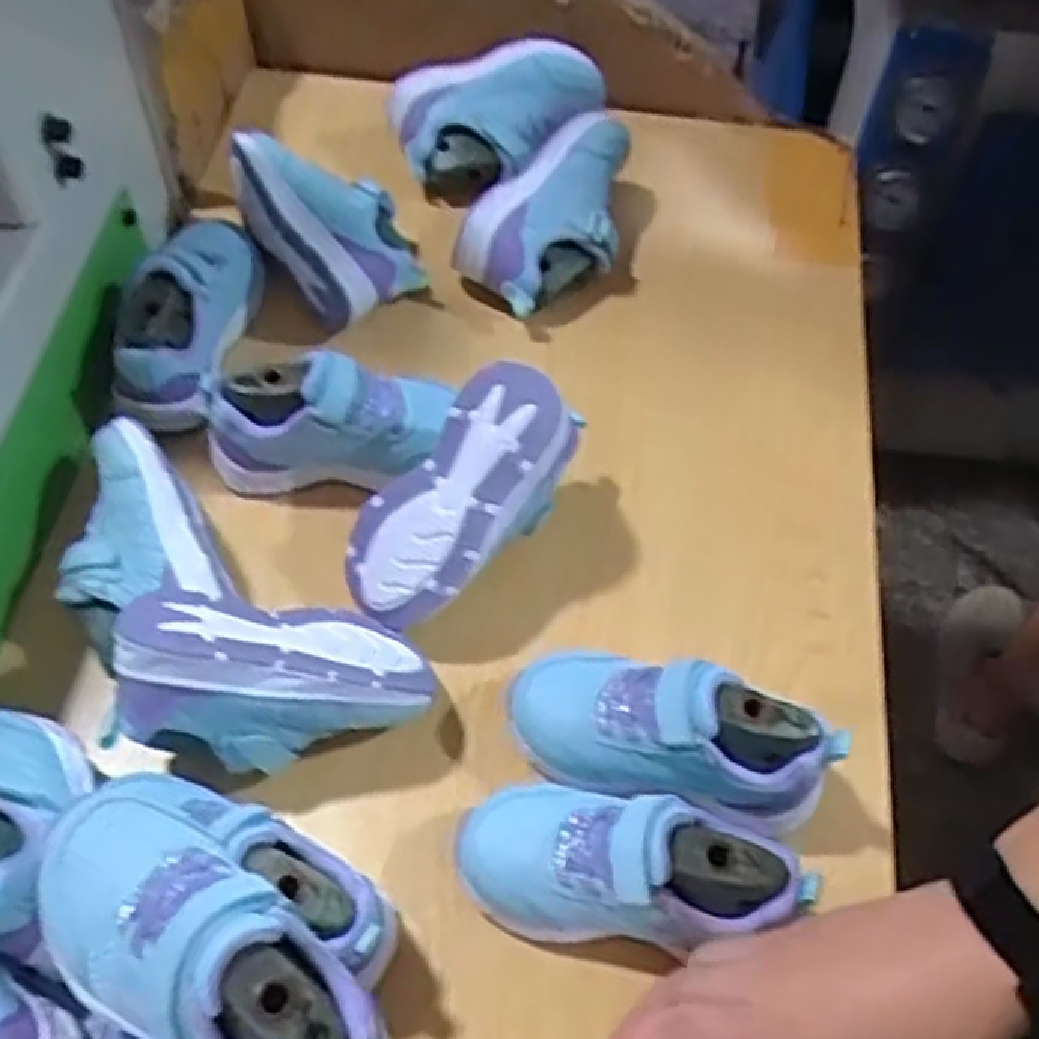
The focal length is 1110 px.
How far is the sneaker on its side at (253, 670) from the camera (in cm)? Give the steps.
Opposite edges: (110, 660), (432, 702)
Physical size across the view ≈ 15.9 cm
Size in pixels = sqrt((432 - 110)^2 + (702 - 660)^2) = 325 px
Depth = focal length * physical size / size in pixels = 1110 * 15.9 / 325 = 54.3 cm
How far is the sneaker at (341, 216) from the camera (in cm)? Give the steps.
Opposite edges: (240, 130), (343, 328)
Physical size across the view ≈ 14.3 cm
Size in pixels = sqrt((343 - 240)^2 + (328 - 130)^2) = 223 px
Depth = focal length * physical size / size in pixels = 1110 * 14.3 / 223 = 71.2 cm
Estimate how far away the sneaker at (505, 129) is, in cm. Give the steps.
Opposite edges: (410, 168), (591, 58)
Physical size across the view ≈ 14.9 cm
Size in pixels = sqrt((591 - 410)^2 + (168 - 58)^2) = 212 px
Depth = focal length * physical size / size in pixels = 1110 * 14.9 / 212 = 78.0 cm
